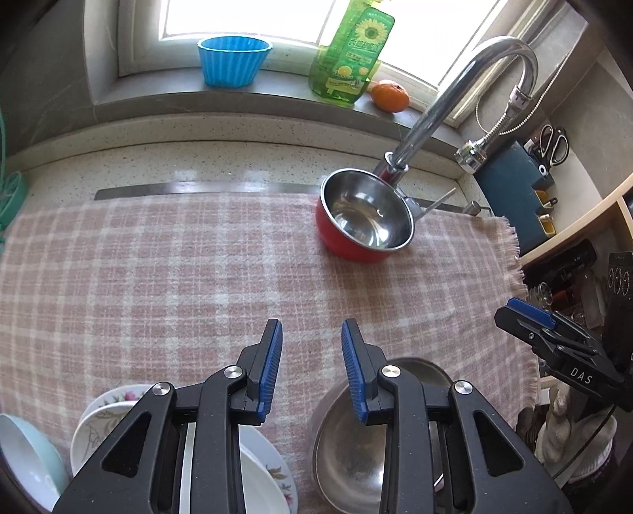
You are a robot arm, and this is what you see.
Q1. Could you estimate how far the surface at (492, 166) is from the camera? (Unit: inches) Tell me briefly.
A1. 17.7 inches or so.

Q2. Does the checked cloth at (158, 277) lie farther from the camera than the surface at (377, 180)?
A2. Nope.

Q3. Guess how far the surface at (235, 339) is from the lens. (Unit: inches) Answer in a sentence.
A3. It's roughly 7.9 inches from the lens.

Q4. Distance from the surface at (114, 295) to the checked cloth at (158, 277)? (Unit: inches) Tell me briefly.
A4. 2.1 inches or so.

Q5. Of the surface at (178, 245) and the surface at (167, 372), which sits deeper in the scene? Answer in a sentence.
A5. The surface at (178, 245), it's more distant.

